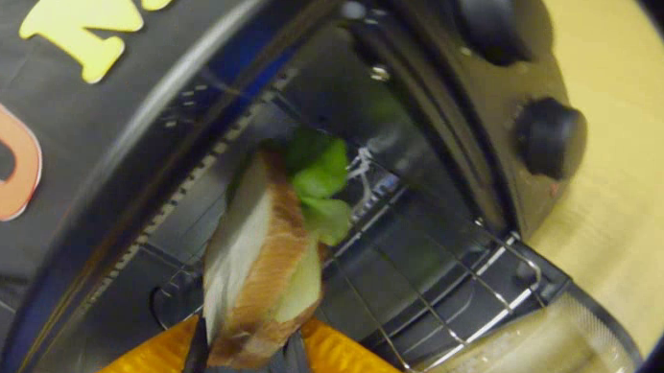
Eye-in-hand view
Q1. What's the z-distance of the surface at x=40, y=11 from the camera?
A1. approx. 377 millimeters

Q2. Work out how far the surface at x=103, y=8 is from the camera's viewpoint.
A2. approx. 439 millimeters

Q3. Estimate how far from the lens the surface at x=3, y=104 is.
A3. approx. 405 millimeters

